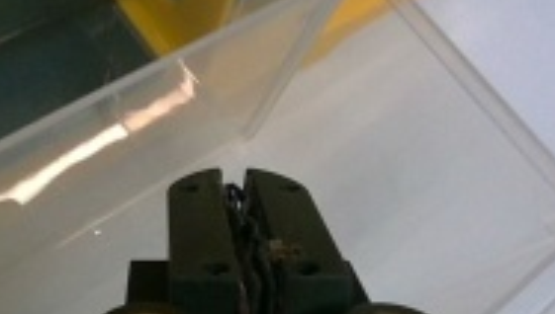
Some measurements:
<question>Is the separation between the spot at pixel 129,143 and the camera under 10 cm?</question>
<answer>Nope</answer>
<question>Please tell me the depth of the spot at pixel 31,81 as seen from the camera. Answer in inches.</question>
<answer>7.9 in</answer>
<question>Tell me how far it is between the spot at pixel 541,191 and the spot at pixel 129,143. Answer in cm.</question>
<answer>8.5 cm</answer>
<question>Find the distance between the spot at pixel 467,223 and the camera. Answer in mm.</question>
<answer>244 mm</answer>
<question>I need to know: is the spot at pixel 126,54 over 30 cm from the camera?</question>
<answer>Nope</answer>
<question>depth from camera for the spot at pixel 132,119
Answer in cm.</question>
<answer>13.0 cm</answer>
